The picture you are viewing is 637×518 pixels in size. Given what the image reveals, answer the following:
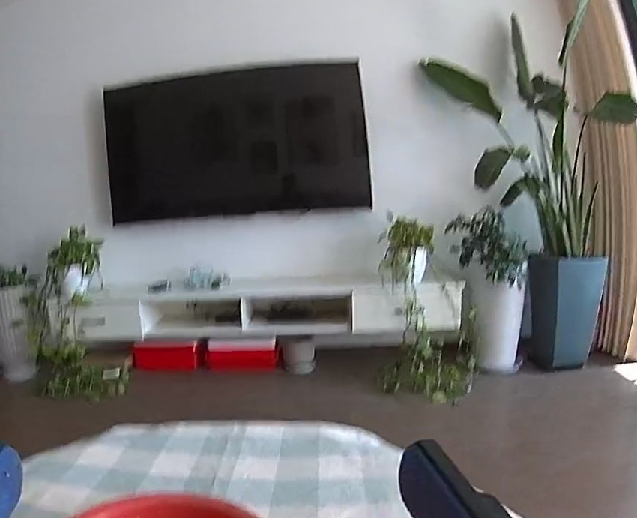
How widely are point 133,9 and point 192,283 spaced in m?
1.618

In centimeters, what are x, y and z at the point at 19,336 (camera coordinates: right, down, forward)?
(-153.1, 38.4, 199.5)

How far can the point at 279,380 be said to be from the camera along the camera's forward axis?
2.085m

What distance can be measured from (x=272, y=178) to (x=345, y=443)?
1826 mm

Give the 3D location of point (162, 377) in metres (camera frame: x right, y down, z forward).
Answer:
(-0.756, 0.582, 2.118)

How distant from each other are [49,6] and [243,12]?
1.208 meters

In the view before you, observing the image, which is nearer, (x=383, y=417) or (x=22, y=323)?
(x=383, y=417)

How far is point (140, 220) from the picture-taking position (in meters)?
2.262

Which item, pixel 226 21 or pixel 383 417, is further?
pixel 226 21

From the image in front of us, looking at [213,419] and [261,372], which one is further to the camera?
[261,372]

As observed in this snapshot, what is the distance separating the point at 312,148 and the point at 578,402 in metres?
1.711

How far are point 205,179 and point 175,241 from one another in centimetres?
36.6

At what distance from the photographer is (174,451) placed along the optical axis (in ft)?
1.803

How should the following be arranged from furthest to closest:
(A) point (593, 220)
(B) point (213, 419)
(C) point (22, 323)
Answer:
(A) point (593, 220), (C) point (22, 323), (B) point (213, 419)

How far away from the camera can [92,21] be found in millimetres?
2194

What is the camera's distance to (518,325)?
2.097 metres

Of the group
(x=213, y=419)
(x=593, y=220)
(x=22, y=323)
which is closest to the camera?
(x=213, y=419)

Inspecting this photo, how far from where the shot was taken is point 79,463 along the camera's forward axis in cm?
49.1

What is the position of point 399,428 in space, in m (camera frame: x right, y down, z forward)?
(0.318, 0.607, 1.607)

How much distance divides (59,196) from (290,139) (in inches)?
51.21

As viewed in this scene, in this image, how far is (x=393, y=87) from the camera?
2304 mm

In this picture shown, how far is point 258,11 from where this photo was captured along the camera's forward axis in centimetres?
224.8

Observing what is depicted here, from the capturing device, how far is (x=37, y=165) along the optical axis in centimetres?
222.8
